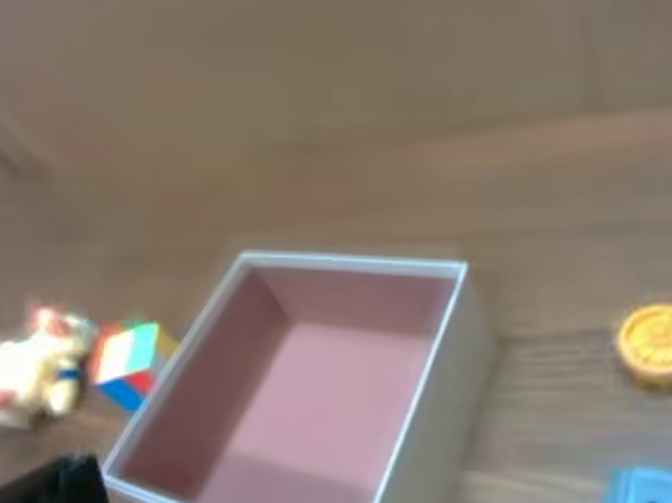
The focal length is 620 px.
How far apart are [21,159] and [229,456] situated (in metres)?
0.719

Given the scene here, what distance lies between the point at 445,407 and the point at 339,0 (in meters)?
0.405

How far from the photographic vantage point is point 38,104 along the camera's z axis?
0.864 m

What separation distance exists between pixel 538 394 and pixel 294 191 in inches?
14.74

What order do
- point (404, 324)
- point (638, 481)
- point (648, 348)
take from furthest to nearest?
point (404, 324), point (648, 348), point (638, 481)

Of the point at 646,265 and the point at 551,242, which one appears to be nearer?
the point at 646,265

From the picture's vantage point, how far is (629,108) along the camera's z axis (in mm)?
561

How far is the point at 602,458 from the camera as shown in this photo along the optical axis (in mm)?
358

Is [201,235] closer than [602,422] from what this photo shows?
No

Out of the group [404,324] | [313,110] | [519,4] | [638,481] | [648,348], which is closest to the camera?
[638,481]

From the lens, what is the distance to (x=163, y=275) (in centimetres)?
67.9

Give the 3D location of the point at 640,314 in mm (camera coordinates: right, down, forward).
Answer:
(199, 41, 384)

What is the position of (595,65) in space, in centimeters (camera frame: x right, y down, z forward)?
(23.8, -17.1, 54.6)

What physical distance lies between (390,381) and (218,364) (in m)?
0.131

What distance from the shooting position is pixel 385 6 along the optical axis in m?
0.578

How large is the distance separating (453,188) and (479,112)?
101 millimetres

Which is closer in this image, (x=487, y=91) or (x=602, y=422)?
(x=602, y=422)

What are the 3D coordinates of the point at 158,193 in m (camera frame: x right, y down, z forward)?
(-0.227, -0.074, 0.815)

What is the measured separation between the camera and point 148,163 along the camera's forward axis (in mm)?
882

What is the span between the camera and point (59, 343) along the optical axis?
0.600 metres

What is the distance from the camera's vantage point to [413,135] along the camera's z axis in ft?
2.200

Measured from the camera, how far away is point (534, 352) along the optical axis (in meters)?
0.426

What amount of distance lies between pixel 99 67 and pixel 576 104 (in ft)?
1.821
